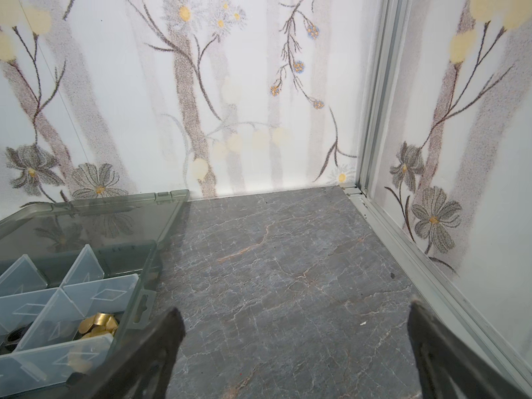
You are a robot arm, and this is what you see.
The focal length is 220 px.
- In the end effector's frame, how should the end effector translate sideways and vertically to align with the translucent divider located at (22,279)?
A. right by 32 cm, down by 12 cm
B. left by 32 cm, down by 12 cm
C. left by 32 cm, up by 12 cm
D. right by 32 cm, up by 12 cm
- B
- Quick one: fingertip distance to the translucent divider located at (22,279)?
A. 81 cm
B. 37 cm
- B
